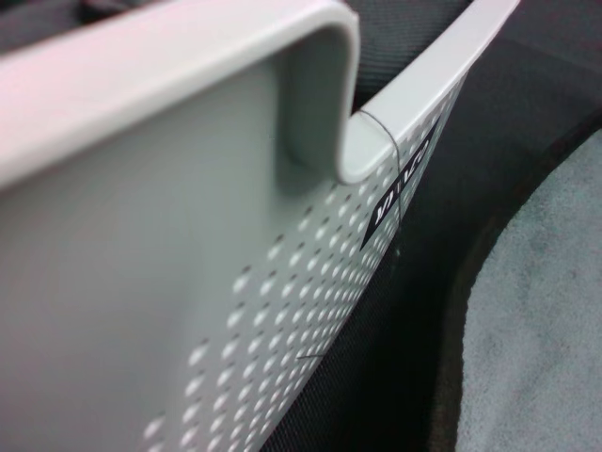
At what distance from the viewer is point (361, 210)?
13.6cm

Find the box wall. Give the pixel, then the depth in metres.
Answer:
[187, 235], 0.069 metres

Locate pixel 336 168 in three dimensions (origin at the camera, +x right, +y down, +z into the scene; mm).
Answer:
(6, -8, 77)

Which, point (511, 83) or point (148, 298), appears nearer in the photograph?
point (148, 298)

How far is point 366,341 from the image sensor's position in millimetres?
240

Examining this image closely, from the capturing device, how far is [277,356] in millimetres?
136

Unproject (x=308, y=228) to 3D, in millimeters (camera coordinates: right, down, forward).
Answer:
(3, 0, 107)

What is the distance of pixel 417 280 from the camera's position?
0.268 metres

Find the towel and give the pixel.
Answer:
(546,310)

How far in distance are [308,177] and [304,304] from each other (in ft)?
0.158

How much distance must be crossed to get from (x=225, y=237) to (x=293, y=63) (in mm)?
26

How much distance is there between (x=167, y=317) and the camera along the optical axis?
0.076 m

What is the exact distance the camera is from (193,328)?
8.4 cm

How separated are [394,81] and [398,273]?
16.9cm

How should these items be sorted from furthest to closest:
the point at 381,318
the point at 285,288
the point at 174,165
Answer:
the point at 381,318 → the point at 285,288 → the point at 174,165

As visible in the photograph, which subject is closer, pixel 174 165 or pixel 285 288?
pixel 174 165

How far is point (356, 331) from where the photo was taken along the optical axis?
244 mm

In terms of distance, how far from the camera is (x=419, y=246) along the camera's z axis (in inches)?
11.19

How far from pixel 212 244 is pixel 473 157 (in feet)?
0.998
